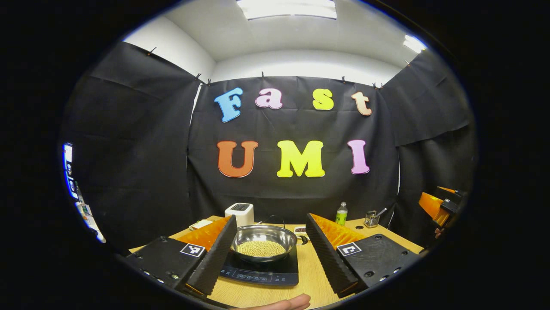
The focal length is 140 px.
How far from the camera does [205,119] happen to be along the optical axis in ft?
3.344

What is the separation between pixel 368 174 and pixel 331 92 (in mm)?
847

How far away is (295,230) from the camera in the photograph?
0.637 metres

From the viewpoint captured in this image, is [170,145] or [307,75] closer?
[170,145]

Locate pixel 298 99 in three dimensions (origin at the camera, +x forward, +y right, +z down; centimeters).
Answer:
(101.9, 21.2, -53.5)

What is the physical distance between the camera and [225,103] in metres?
1.042

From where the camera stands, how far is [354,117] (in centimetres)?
92.9

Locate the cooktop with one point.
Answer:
[262,269]

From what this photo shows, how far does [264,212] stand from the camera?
0.874 m

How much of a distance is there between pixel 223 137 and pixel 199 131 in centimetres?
23.9

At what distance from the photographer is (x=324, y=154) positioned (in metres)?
0.920

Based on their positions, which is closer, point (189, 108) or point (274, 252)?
point (274, 252)

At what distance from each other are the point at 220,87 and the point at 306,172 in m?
1.130

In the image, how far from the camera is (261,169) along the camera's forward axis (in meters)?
0.933

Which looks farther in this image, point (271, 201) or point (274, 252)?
point (271, 201)

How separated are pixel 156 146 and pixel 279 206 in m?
0.966

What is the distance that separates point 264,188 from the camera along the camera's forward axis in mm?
907

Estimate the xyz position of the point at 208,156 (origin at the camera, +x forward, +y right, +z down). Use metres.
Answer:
(0.965, -0.488, -0.013)
